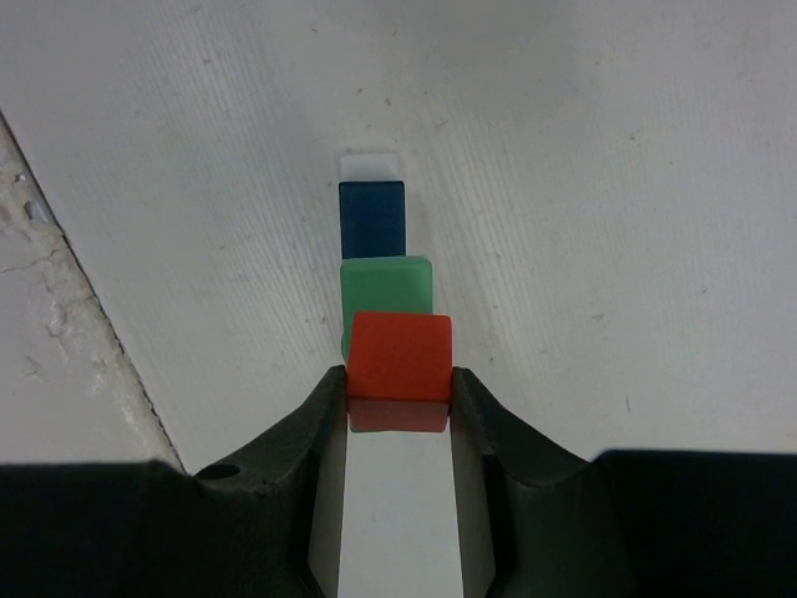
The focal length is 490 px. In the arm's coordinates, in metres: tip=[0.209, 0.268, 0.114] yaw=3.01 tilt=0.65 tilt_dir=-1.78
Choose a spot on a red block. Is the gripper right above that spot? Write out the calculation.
Red block: pixel (400, 368)
Where the gripper would land: (403, 365)
Gap right in the image ≈ -0.001 m
Gap up in the image ≈ 0.002 m
Image right, in the arm's axes = (cos(yaw), sin(yaw)) = (cos(3.01), sin(3.01)) = (-0.991, 0.131)
Image up, in the arm's axes = (-sin(yaw), cos(yaw)) = (-0.131, -0.991)
Move = gap right * image right + gap up * image up = -0.001 * (-0.991, 0.131) + 0.002 * (-0.131, -0.991) = (0.001, -0.002) m
New position = tip + move = (0.209, 0.268) + (0.001, -0.002) = (0.210, 0.266) m
Distance to move = sqrt(0.001^2 + (-0.002)^2) = 0.002 m
Lined up (within 0.02 m)? 0.002 < 0.02, so yes
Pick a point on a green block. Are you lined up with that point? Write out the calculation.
Green block: pixel (375, 283)
Where the gripper would land: (403, 365)
Gap right in the image ≈ -0.008 m
Gap up in the image ≈ 0.024 m
Image right, in the arm's axes = (cos(yaw), sin(yaw)) = (cos(3.01), sin(3.01)) = (-0.991, 0.131)
Image up, in the arm's axes = (-sin(yaw), cos(yaw)) = (-0.131, -0.991)
Move = gap right * image right + gap up * image up = -0.008 * (-0.991, 0.131) + 0.024 * (-0.131, -0.991) = (0.005, -0.025) m
New position = tip + move = (0.209, 0.268) + (0.005, -0.025) = (0.214, 0.243) m
Distance to move = sqrt(0.005^2 + (-0.025)^2) = 0.025 m
Lined up (within 0.02 m)? 0.025 >= 0.02, so no
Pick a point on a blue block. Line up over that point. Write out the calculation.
Blue block: pixel (371, 206)
Where the gripper would land: (403, 365)
Gap right in the image ≈ -0.010 m
Gap up in the image ≈ 0.045 m
Image right, in the arm's axes = (cos(yaw), sin(yaw)) = (cos(3.01), sin(3.01)) = (-0.991, 0.131)
Image up, in the arm's axes = (-sin(yaw), cos(yaw)) = (-0.131, -0.991)
Move = gap right * image right + gap up * image up = -0.010 * (-0.991, 0.131) + 0.045 * (-0.131, -0.991) = (0.004, -0.046) m
New position = tip + move = (0.209, 0.268) + (0.004, -0.046) = (0.213, 0.222) m
Distance to move = sqrt(0.004^2 + (-0.046)^2) = 0.046 m
Lined up before moving (within 0.02 m)? 0.046 >= 0.02, so no
